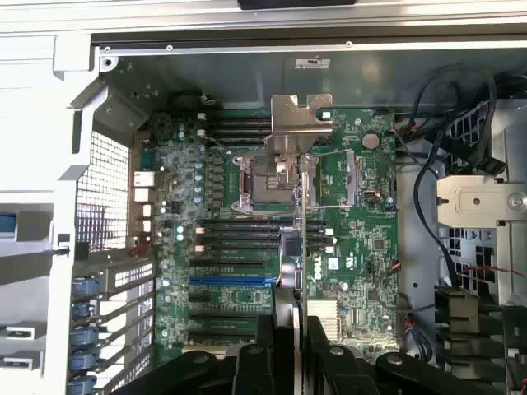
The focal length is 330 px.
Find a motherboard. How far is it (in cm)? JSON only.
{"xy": [222, 232], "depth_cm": 38.3}
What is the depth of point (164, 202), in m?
0.384
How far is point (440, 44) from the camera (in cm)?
23.9
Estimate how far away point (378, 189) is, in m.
0.374
